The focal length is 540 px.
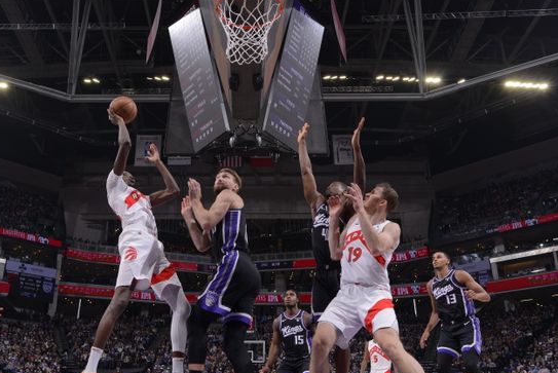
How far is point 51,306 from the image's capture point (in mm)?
29056

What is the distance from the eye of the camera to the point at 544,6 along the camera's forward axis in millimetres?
22246

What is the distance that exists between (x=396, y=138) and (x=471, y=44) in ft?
31.0

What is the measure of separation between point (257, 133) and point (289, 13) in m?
2.95

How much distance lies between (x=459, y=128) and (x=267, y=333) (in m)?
15.9

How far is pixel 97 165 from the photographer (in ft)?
111

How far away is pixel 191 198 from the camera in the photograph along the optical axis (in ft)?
14.6

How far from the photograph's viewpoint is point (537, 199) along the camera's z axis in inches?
1192

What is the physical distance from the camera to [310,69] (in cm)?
1300

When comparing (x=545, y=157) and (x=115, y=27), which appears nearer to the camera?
(x=115, y=27)

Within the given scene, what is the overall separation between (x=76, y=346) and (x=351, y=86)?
19.1 meters

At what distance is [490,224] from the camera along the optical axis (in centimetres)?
3037

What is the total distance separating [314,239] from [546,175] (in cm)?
2907

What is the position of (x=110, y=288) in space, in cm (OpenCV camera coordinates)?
(-937, 566, 2917)

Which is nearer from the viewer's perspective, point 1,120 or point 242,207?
point 242,207

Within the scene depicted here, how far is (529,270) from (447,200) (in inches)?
244

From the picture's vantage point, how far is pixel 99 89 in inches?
1087

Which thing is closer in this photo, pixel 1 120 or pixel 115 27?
pixel 115 27

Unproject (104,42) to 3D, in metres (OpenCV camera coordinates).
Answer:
(-7.95, -6.54, 24.15)

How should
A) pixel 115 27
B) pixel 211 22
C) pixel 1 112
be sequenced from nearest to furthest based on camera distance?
pixel 211 22, pixel 115 27, pixel 1 112

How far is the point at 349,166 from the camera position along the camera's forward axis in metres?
30.9

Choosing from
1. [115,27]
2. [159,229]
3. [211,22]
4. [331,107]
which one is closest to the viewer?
[211,22]

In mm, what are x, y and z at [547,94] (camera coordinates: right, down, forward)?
(13143, -4531, 27744)
